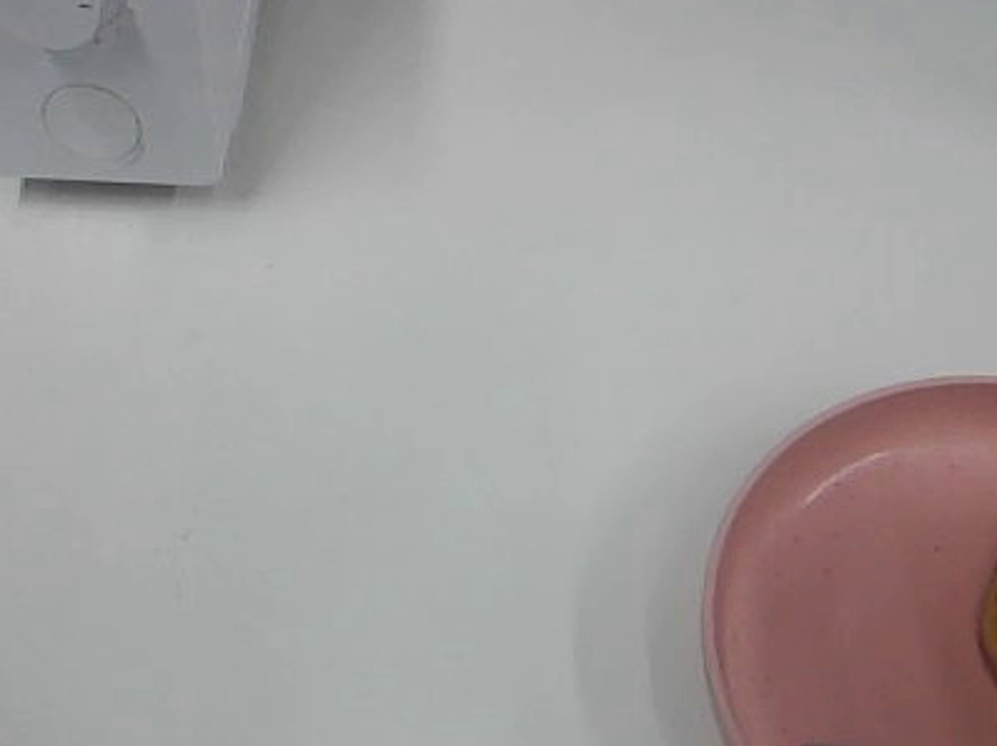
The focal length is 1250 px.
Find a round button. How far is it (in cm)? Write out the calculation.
Pixel: (88, 121)
Edges: (43, 122), (141, 122)
Apparent span = 141 − 43 = 98 px
Actual span ≈ 3.6 cm
Distance from the camera = focal length × actual span / apparent span = 1250 × 3.6 / 98 = 45.9 cm
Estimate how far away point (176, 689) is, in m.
0.389
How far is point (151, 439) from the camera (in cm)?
44.1
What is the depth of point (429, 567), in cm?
41.1
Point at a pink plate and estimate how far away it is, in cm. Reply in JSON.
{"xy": [857, 546], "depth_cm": 40.4}
